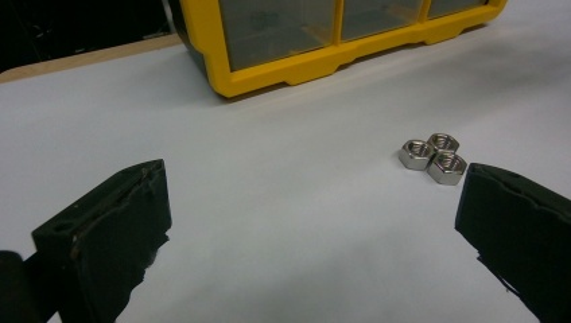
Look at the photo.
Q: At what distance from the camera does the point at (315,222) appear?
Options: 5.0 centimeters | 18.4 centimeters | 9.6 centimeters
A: 18.4 centimeters
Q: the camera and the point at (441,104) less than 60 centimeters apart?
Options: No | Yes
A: Yes
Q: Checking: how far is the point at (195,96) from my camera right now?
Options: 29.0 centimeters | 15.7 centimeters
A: 29.0 centimeters
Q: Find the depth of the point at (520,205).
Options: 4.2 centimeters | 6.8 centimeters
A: 6.8 centimeters
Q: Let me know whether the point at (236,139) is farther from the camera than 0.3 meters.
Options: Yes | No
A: No
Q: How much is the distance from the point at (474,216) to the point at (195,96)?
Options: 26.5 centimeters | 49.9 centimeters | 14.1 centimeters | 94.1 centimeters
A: 26.5 centimeters
